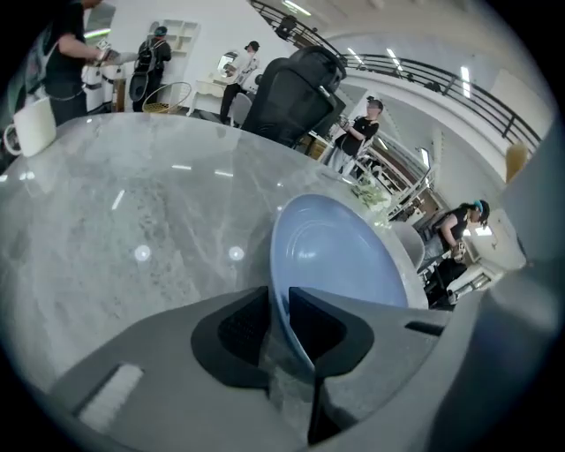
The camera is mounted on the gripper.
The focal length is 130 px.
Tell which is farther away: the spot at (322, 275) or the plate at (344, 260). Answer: The plate at (344, 260), by depth.
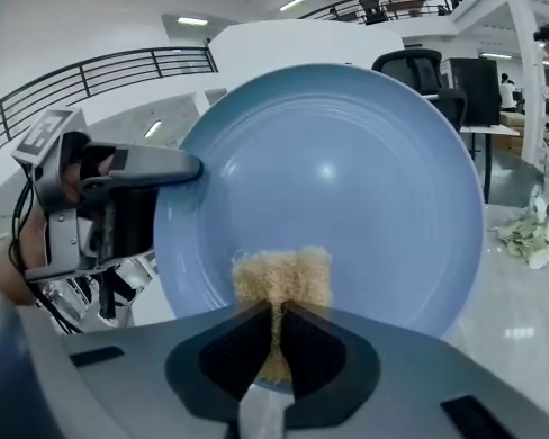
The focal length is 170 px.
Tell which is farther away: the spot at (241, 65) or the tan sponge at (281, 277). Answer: The spot at (241, 65), by depth.
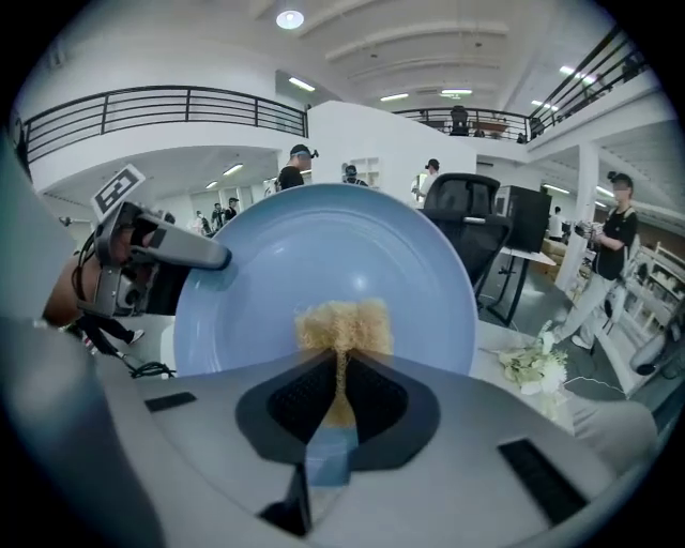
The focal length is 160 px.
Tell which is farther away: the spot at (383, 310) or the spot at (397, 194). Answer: The spot at (397, 194), by depth.
